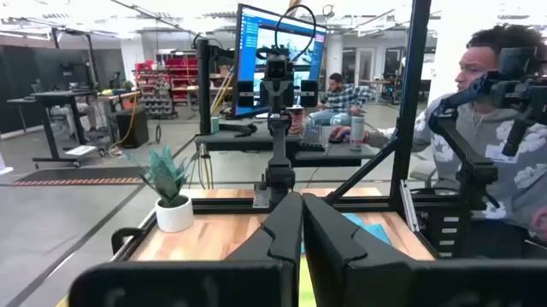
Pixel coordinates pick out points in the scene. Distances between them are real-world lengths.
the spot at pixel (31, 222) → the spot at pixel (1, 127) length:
2.62 meters
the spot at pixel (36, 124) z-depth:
4.08 meters
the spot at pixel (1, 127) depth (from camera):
3.77 meters
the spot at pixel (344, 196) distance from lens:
0.79 meters
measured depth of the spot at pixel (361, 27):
3.94 meters
